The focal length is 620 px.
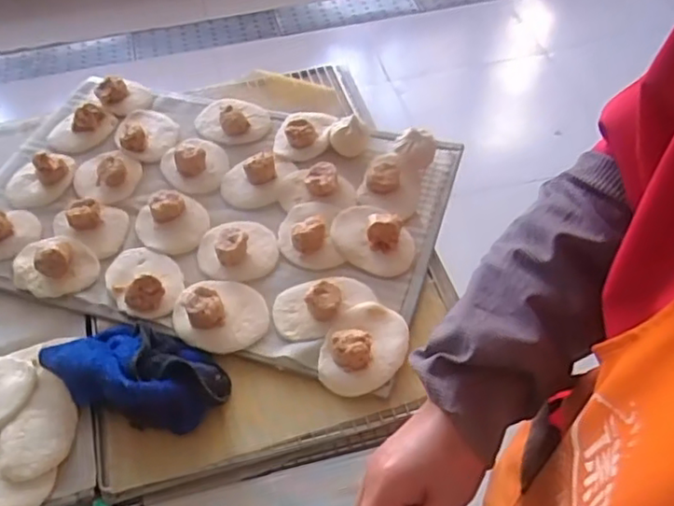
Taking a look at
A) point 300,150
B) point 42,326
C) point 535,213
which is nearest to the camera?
point 535,213

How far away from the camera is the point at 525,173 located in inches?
91.69

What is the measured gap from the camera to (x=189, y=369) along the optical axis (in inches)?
23.83

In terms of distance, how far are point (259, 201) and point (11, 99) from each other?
6.554ft

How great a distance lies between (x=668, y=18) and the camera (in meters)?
2.467

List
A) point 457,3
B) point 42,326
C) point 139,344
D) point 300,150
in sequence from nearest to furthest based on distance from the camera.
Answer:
point 139,344 < point 42,326 < point 300,150 < point 457,3

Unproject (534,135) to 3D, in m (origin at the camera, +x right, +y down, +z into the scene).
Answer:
(0.746, -0.442, 2.368)

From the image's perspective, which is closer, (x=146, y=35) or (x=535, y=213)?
(x=535, y=213)

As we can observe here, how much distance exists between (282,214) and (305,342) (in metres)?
0.201

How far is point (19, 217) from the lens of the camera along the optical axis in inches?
30.94

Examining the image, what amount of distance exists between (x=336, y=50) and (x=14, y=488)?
7.182 feet

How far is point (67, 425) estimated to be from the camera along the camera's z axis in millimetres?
612

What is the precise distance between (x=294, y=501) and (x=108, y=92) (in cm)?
65.6

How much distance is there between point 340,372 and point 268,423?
89 mm

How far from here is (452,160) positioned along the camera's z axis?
84.3 centimetres

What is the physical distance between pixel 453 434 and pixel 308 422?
0.764 feet

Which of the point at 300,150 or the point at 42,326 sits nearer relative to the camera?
the point at 42,326

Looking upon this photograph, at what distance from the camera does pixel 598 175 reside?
44.0 cm

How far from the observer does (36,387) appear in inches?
25.09

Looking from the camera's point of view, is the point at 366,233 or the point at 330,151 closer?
the point at 366,233

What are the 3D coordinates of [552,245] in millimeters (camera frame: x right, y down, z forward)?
(145, -5, 422)

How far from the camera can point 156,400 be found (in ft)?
1.933

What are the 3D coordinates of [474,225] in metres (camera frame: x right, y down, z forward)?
(0.510, -0.102, 2.309)
